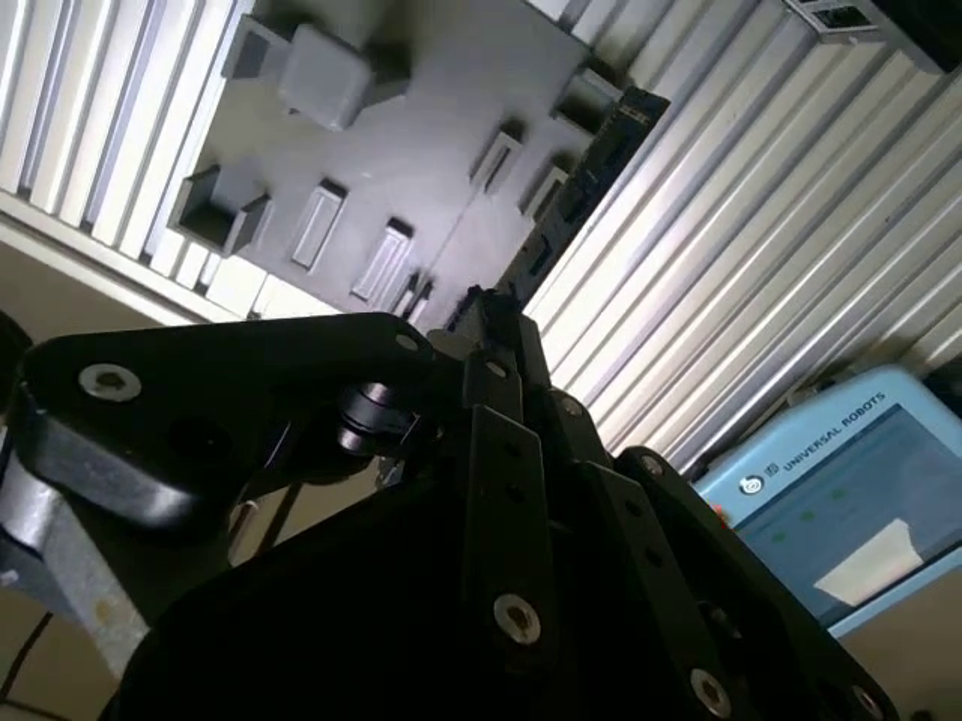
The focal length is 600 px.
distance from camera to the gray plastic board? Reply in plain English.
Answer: I'd say 35.6 cm.
